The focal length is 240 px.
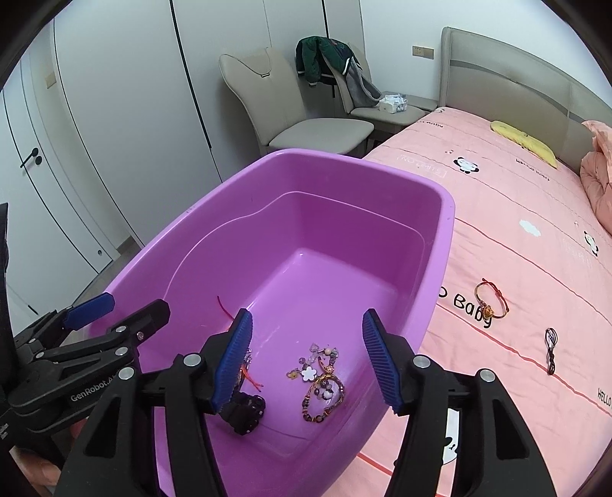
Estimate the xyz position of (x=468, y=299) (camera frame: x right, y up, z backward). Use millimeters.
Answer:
(264, -63, -318)

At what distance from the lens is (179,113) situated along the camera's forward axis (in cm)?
73.7

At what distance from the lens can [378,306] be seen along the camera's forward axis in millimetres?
338

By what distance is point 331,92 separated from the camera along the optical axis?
1.339 m

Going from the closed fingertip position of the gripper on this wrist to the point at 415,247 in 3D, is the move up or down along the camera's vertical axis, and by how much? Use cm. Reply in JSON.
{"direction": "up", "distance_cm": 5.3}

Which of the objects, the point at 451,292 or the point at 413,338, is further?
the point at 451,292

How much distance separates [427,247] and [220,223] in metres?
0.238

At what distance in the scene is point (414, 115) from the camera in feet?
3.321

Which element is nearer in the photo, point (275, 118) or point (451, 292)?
point (451, 292)

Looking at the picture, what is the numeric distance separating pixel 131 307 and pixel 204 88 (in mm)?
1012

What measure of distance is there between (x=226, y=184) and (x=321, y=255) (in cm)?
20.7

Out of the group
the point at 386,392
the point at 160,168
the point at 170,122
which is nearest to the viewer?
the point at 386,392

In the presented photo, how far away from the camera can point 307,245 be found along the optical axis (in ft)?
1.346

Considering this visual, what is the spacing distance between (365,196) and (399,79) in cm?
184.6

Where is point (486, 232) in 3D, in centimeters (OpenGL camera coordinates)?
(39.5, 6.2, -40.8)

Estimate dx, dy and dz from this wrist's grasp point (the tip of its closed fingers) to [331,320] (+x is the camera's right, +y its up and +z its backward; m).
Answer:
(0.032, -0.050, -0.202)

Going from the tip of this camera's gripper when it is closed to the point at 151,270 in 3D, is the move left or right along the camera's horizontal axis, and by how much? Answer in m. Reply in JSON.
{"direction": "left", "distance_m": 0.167}

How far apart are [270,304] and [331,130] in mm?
856

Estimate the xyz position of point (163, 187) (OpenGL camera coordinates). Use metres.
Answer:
(-0.641, 0.328, -0.866)

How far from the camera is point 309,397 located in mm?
261

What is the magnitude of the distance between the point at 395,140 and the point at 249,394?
2.818ft

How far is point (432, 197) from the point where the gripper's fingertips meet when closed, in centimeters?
19.2

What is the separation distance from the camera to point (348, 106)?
1130mm

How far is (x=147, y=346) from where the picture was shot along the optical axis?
21.8 cm

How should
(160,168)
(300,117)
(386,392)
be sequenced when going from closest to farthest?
(386,392) < (160,168) < (300,117)

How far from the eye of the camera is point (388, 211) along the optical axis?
0.908ft

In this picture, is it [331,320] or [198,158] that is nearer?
[331,320]
